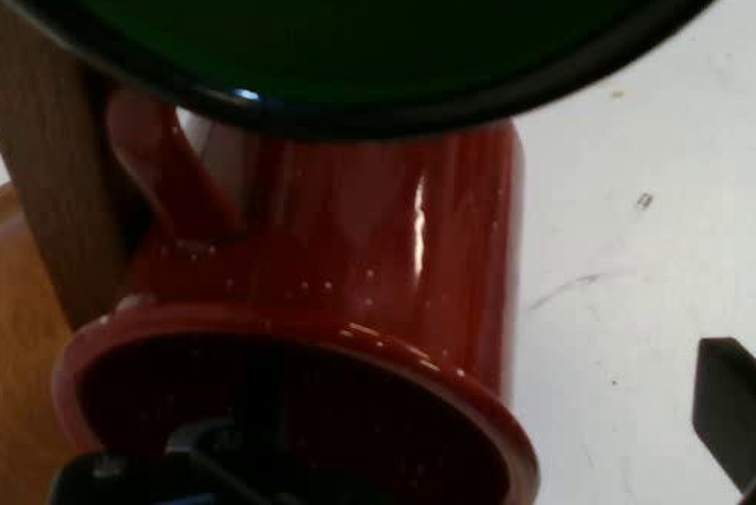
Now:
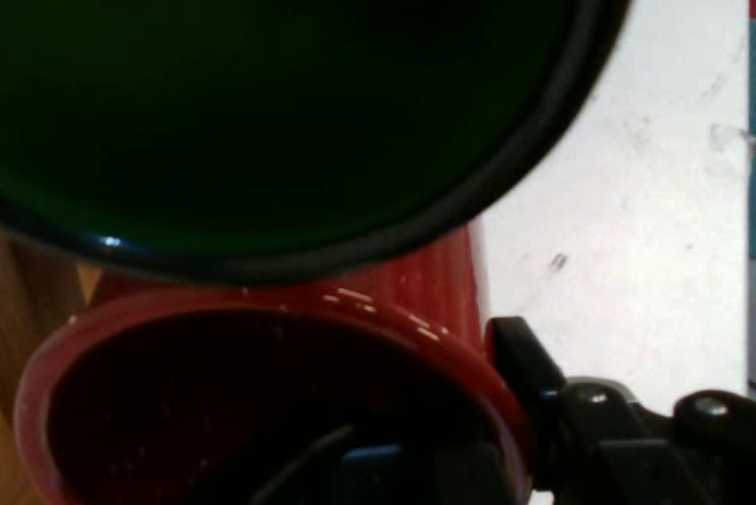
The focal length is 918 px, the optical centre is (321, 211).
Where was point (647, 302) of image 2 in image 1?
[741, 243]
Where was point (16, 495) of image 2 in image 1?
hidden
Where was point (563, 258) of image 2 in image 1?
[648, 197]
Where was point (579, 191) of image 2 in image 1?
[666, 129]
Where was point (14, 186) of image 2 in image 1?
[133, 28]
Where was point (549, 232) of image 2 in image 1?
[634, 171]
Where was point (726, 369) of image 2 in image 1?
out of view
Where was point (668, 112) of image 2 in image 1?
out of view
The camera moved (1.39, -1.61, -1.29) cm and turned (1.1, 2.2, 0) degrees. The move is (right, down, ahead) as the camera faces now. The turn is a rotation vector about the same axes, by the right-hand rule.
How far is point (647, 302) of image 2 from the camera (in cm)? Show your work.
Match in image 1: (741, 243)
Lens distortion: small
Without the rotation = (741, 243) rotated by (-1.1, -2.2, 0) degrees = (699, 260)
Shift in x = 699 - 647 = 52 px
Pixels from centre = 699 - 321 = 378 px
Depth = (focal length × move right - pixels from centre × move ahead) / shift = (918 × 1.39 - 378 × (-1.29)) / 52 = (1276.02 - (-487.62)) / 52 = 1763.64 / 52 = 33.9 cm
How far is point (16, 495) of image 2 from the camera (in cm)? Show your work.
Match in image 1: hidden, so can't triangulate
Depth ≈ 28.1 cm
